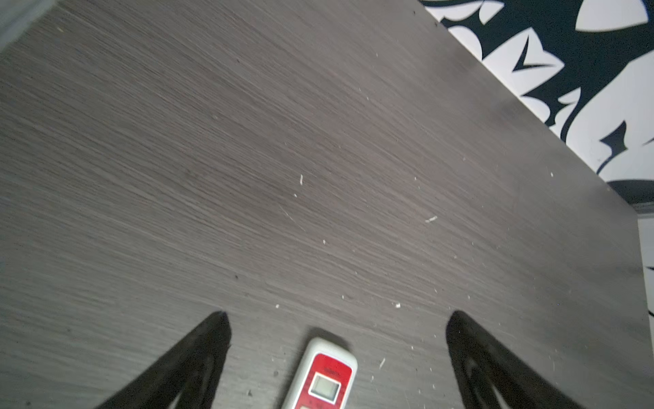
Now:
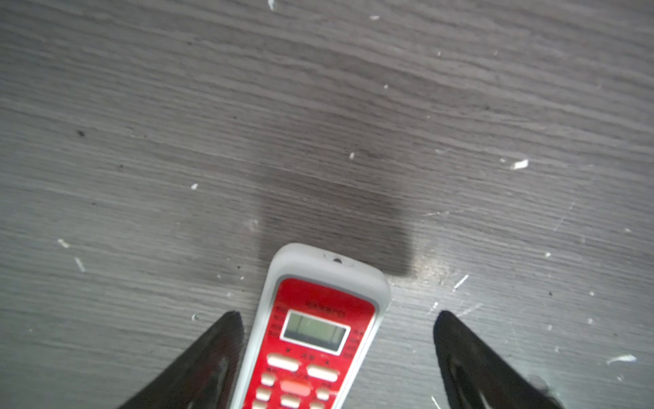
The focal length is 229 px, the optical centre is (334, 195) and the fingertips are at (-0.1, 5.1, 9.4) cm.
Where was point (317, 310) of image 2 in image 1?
[328, 373]
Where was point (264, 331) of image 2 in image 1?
[301, 389]
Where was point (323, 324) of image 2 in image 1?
[329, 383]
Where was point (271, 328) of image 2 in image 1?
[305, 386]
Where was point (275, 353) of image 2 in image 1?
[304, 404]
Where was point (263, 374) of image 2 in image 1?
out of view
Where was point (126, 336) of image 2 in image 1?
out of view
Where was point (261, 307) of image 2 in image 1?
[298, 376]
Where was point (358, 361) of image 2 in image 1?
[342, 407]
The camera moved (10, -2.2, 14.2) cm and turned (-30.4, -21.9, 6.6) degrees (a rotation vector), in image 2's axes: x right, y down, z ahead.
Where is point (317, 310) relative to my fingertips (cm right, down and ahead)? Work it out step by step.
In image 1: (328, 373)
Lens distortion: small
Without the rotation = (328, 373) rotated by (30.4, 21.9, -6.6) degrees = (424, 225)
Shift in x = 424 - 317 = 107 px
Pixels from centre = 424 - 334 = 90 px
Depth = (focal length * move right - pixels from centre * move ahead) / shift = (229 * 10 - 90 * 14.2) / 107 = (2290 - 1278) / 107 = 1012 / 107 = 9.5 cm
Right of the camera: about -0.7 cm
Down from the camera: about 4.5 cm
Offset = (right, down, depth) - fingertips = (-0.7, 4.5, 9.5) - (-0.1, 5.1, 9.4) = (-0.6, -0.6, 0.1) cm
If I closed now, would that point be between the fingertips? yes
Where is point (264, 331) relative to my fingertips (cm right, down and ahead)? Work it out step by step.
In image 1: (301, 389)
Lens distortion: small
Without the rotation = (301, 389) rotated by (30.4, 21.9, -6.6) degrees = (401, 234)
Shift in x = 401 - 264 = 137 px
Pixels from centre = 401 - 334 = 67 px
Depth = (focal length * move right - pixels from centre * move ahead) / shift = (229 * 10 - 67 * 14.2) / 137 = (2290 - 951.4) / 137 = 1338.6 / 137 = 9.8 cm
Right of the camera: about -3.0 cm
Down from the camera: about 5.5 cm
Offset = (right, down, depth) - fingertips = (-3.0, 5.5, 9.8) - (-0.1, 5.1, 9.4) = (-2.9, 0.4, 0.4) cm
If I closed now, would that point be between the fingertips? maybe
